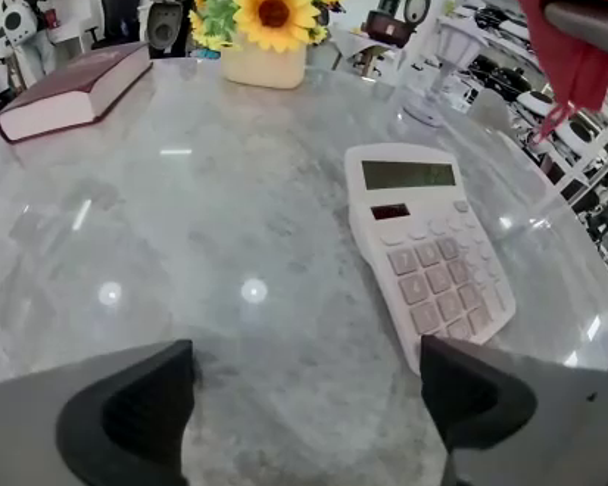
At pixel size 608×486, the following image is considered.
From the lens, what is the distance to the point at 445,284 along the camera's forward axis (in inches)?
4.92

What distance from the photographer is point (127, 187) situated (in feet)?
0.471

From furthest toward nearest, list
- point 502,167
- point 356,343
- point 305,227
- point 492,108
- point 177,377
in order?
point 492,108 > point 502,167 > point 305,227 > point 356,343 > point 177,377

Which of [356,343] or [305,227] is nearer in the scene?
[356,343]

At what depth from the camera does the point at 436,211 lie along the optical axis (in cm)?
15.2

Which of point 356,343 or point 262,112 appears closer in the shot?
point 356,343

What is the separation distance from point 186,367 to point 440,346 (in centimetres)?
11.8

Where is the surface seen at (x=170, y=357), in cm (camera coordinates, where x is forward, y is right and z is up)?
(8.1, -5.6, -4.8)

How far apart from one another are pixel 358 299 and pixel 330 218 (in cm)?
6.3

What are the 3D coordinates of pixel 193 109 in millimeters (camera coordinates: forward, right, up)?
(218, -128, 152)

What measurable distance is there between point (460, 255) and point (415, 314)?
0.208 ft

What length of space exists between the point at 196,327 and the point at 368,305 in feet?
0.321

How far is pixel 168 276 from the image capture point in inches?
4.60

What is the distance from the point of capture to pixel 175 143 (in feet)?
0.590

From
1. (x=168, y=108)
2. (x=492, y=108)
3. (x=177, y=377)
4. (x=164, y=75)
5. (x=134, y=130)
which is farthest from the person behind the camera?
(x=492, y=108)

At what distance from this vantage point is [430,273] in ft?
0.414

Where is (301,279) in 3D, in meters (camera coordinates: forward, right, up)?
(0.132, -0.002, -0.022)

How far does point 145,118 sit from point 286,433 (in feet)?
0.987

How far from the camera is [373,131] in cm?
26.0

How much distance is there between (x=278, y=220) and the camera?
153 mm

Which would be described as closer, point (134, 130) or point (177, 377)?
point (177, 377)

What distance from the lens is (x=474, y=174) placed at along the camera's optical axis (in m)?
0.266

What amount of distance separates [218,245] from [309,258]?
5.8cm
